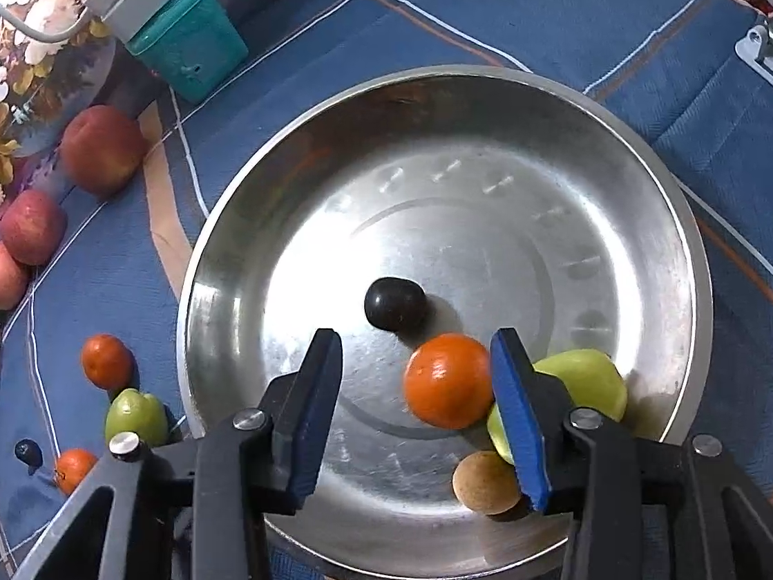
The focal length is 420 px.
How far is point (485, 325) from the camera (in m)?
0.178
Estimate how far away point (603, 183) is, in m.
0.174
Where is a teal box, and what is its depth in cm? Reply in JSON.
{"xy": [190, 44], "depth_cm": 28.0}
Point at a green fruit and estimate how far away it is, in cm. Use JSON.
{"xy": [139, 413], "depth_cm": 17.7}
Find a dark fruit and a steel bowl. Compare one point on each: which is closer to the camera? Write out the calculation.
Dark fruit: at (397, 306), depth ≈ 17.5 cm
Steel bowl: at (492, 188), depth ≈ 20.4 cm
Depths: 17.5 < 20.4
Answer: dark fruit
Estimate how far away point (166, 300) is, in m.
0.231
